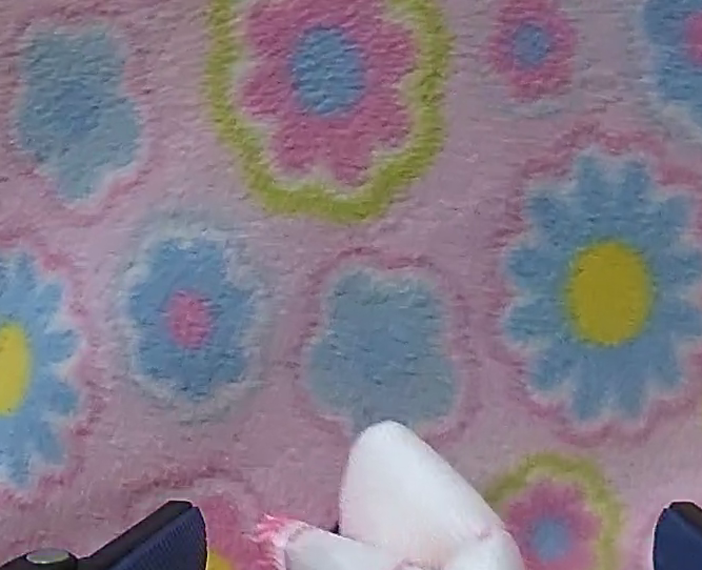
The flowered blanket at column 320, row 65 and the spot at pixel column 49, row 293 sit about 10.7cm from each other.
The spot at pixel column 369, row 87 and the spot at pixel column 251, row 395 sit about 9.4cm from each other.
The spot at pixel column 195, row 145 and the spot at pixel column 609, row 448 sit about 15.0cm from each other.
The spot at pixel column 384, row 523 and the spot at pixel column 39, row 347 sit about 12.8cm from each other.
The distance from the camera to the flowered blanket at column 320, row 65 is 20.6cm.
